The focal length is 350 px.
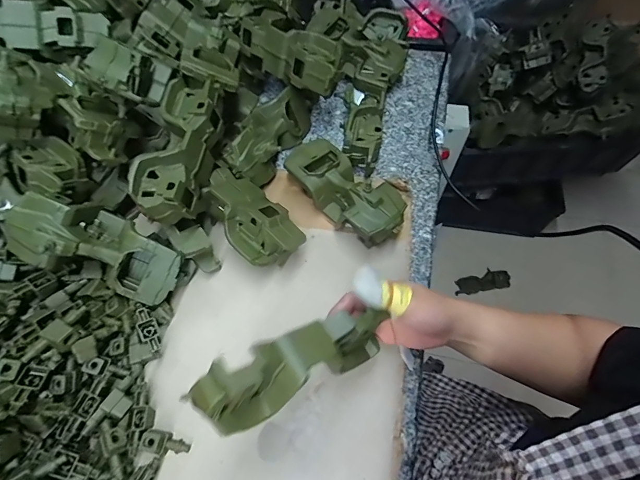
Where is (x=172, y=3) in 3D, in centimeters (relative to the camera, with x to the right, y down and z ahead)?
(-24.1, -38.6, 56.5)

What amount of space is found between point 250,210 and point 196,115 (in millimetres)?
127

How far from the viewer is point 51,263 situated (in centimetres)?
37.9

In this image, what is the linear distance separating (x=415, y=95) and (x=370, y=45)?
0.12 metres

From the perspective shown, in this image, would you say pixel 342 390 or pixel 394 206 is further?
pixel 394 206

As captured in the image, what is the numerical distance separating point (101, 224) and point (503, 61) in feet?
3.13

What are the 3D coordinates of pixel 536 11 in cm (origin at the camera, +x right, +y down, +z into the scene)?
(58.4, -61.7, 93.4)

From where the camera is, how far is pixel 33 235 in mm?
357

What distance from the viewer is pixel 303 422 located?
365mm

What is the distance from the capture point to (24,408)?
329 mm

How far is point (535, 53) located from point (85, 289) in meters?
0.98

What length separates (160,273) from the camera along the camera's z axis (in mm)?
402

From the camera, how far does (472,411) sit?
49.0cm

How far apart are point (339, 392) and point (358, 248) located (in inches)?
6.92

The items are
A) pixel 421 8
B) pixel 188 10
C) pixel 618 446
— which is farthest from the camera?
pixel 421 8

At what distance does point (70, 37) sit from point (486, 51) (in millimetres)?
854

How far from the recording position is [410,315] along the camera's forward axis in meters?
0.32

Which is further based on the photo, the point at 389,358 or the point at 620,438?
the point at 389,358

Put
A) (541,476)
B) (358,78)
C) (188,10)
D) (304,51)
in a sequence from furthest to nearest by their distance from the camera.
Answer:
(188,10)
(358,78)
(304,51)
(541,476)

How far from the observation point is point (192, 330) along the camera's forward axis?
424mm

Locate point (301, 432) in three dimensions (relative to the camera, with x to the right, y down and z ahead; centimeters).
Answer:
(-2.0, 20.1, 36.2)

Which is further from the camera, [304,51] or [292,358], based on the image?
[304,51]

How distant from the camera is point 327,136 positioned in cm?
57.5
